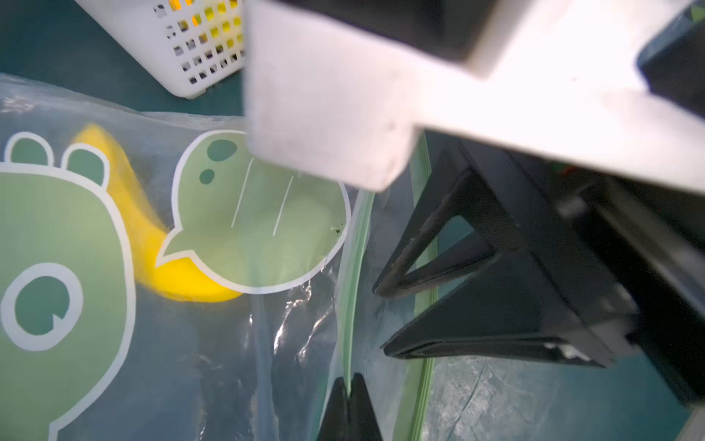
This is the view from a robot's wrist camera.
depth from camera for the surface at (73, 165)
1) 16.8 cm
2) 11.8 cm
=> 1
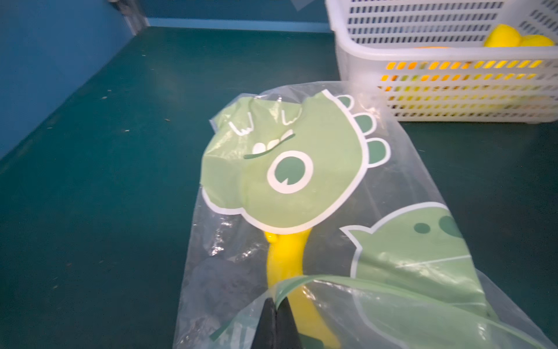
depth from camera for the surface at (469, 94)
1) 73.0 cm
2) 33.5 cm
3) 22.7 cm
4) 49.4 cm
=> 3
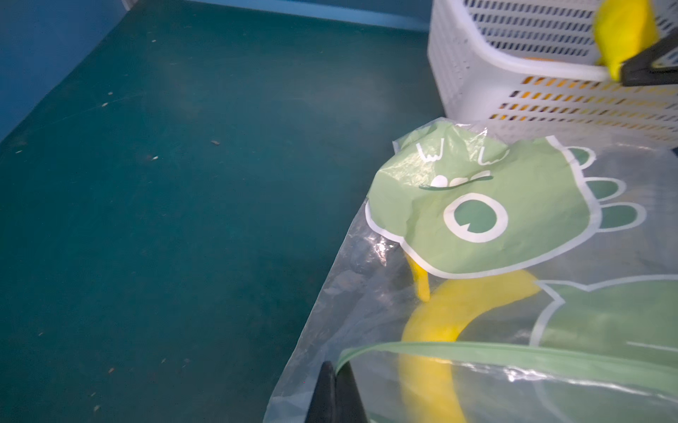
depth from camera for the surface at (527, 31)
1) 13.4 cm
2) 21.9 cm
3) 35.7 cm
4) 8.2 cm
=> 3
